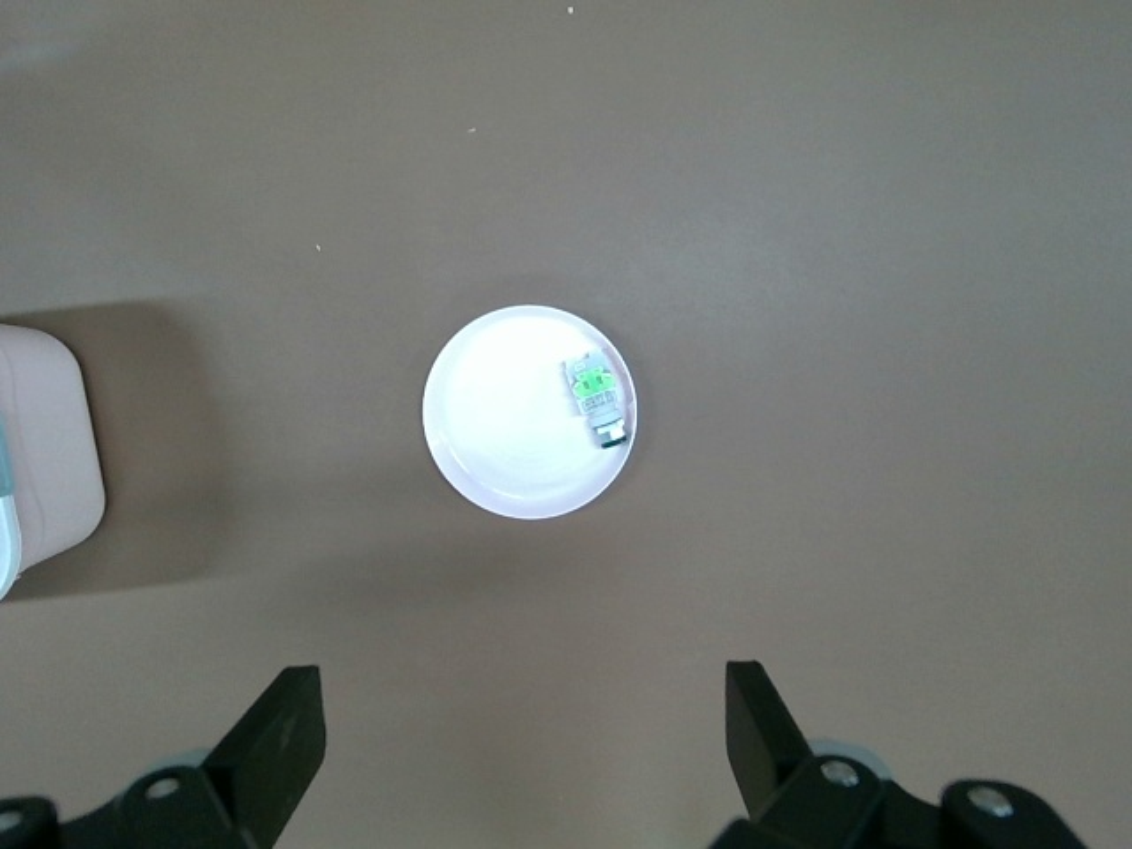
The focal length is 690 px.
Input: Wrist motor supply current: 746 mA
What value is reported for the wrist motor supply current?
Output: The reported wrist motor supply current is 746 mA.
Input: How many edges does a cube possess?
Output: A cube possesses twelve edges.
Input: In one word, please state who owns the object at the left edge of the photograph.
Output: Indeterminable.
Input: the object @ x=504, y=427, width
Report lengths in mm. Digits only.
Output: 183
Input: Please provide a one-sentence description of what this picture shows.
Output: A small item with a bright green marking rests on a round white dish on a plain greyish-brown surface, with a pale rounded container partly visible at the left and two dark gripper fingers at the bottom.
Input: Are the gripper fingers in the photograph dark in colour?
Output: Yes, the gripper fingers are dark in colour.
